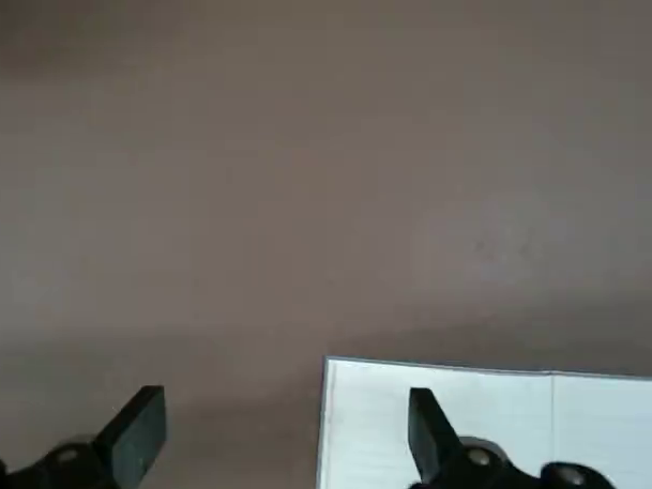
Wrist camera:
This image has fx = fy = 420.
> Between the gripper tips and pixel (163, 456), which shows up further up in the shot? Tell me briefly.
The gripper tips are further up in the shot.
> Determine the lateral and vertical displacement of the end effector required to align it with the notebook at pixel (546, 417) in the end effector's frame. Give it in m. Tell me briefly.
It's 0.155 m right and 0.063 m down.
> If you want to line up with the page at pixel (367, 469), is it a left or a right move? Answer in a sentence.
To bring the tool in line with the page at pixel (367, 469), nudge it right.
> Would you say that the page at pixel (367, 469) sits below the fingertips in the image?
Yes.
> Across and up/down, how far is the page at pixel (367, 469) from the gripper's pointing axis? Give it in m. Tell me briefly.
The gripper should go 0.042 m right and 0.095 m down.
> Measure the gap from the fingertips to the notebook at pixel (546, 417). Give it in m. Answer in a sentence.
The gap from the gripper tips to the notebook at pixel (546, 417) is around 0.195 m.
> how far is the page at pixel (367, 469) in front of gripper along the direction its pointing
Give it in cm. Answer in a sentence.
For the fingertips to be even with the page at pixel (367, 469), the arm must advance 9.4 cm.
